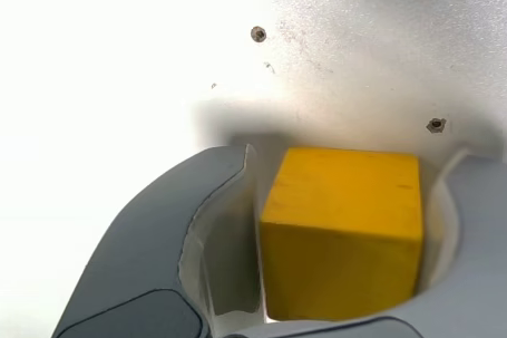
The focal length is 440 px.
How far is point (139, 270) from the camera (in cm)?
8.0
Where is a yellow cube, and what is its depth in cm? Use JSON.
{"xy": [342, 230], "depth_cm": 10.5}
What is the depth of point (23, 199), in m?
0.196
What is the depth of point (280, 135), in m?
0.142
